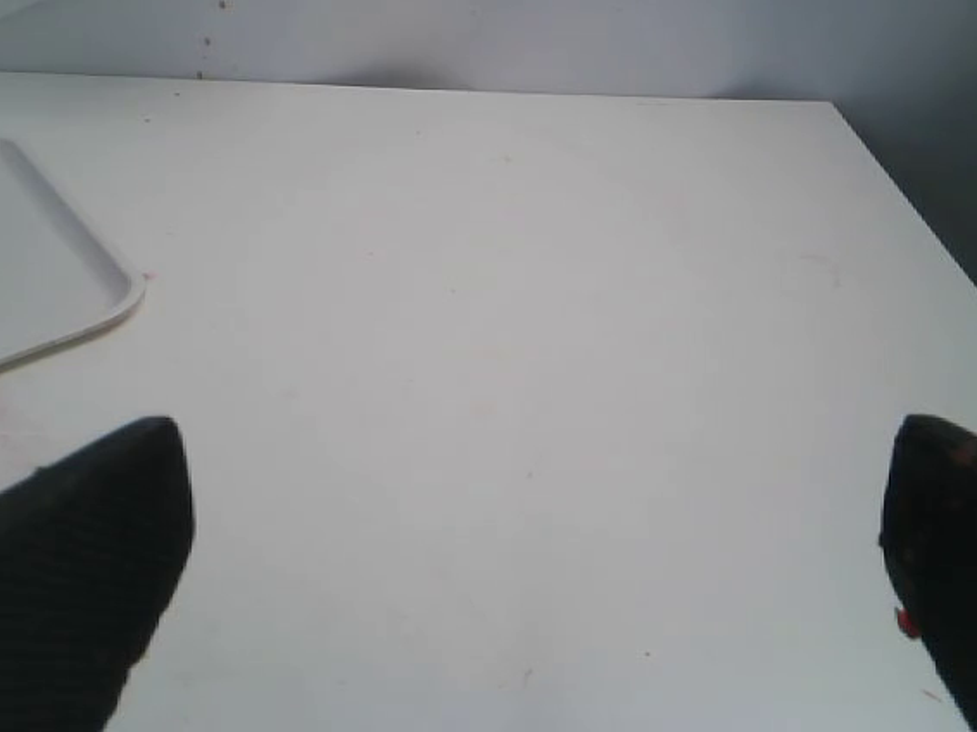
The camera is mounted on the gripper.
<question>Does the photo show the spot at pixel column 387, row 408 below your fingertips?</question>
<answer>no</answer>
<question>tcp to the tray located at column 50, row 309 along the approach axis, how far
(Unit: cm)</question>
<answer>30.2</answer>
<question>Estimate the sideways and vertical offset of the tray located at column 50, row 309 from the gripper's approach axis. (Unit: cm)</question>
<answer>23.6 left; 9.0 down</answer>
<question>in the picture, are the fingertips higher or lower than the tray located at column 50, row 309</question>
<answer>lower</answer>
